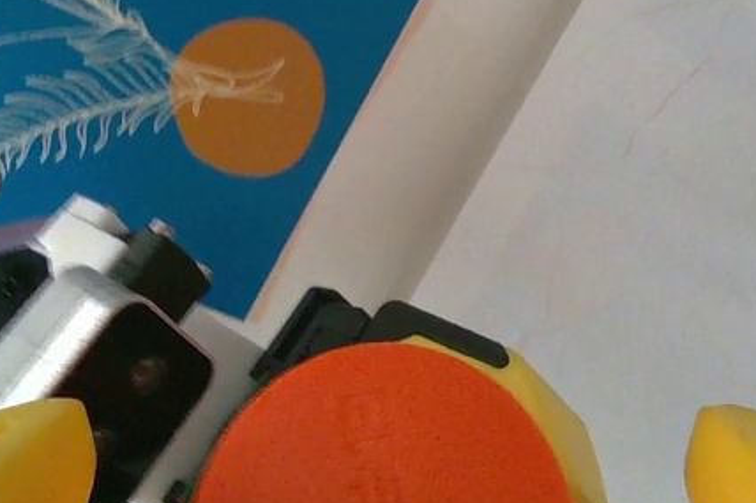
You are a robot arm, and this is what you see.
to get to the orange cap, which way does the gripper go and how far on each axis 0.0 in to the left, 0.1 in down and 0.2 in back
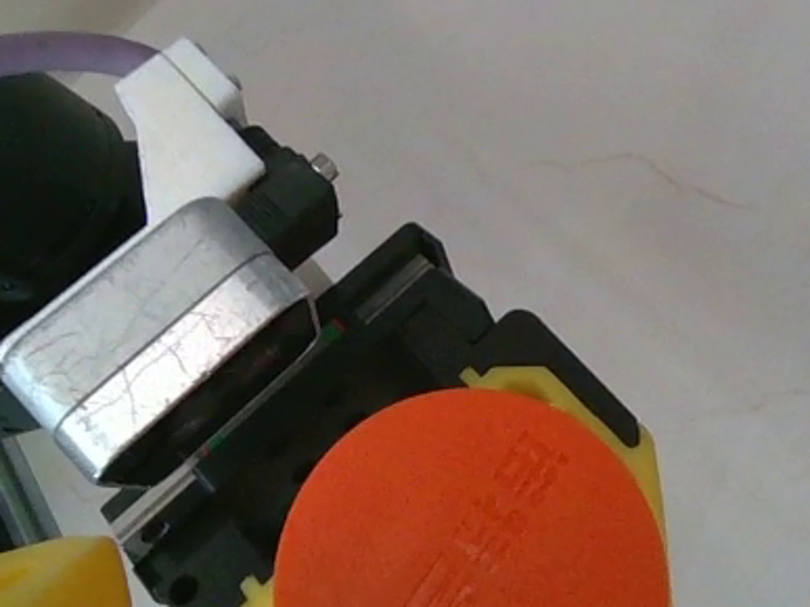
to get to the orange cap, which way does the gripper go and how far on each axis 0.0 in to the right, 0.2 in down and 0.1 in forward
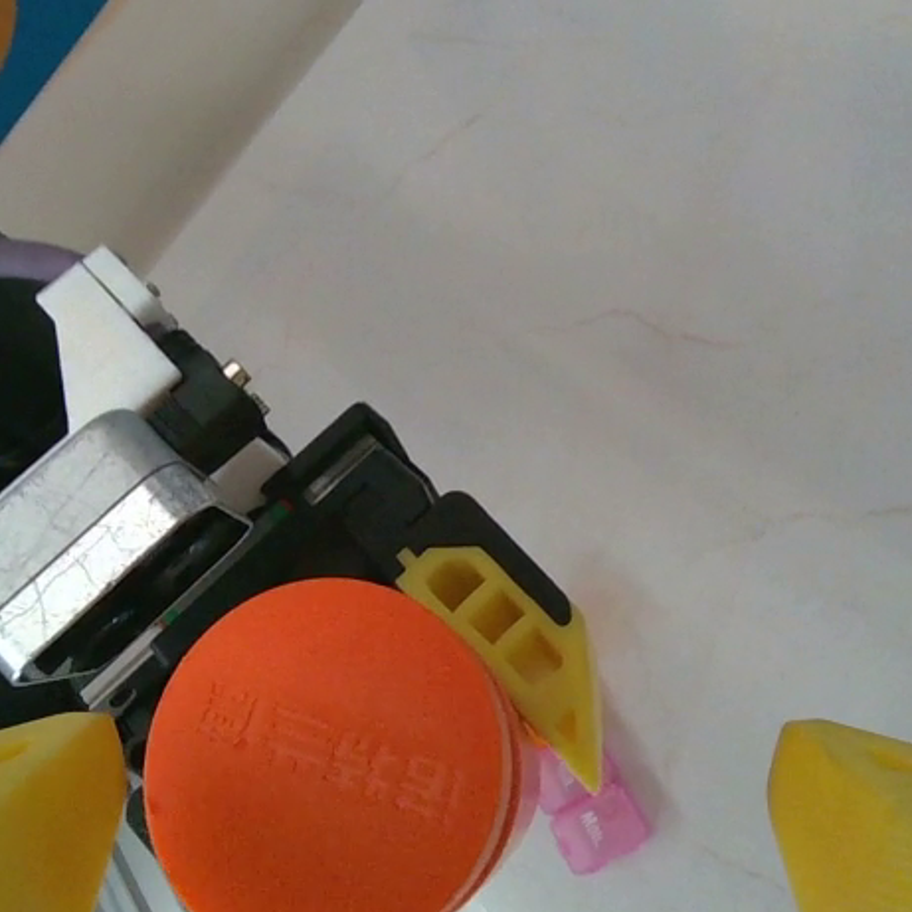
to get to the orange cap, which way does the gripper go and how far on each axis 0.6 in to the left, 0.2 in down and 0.1 in forward
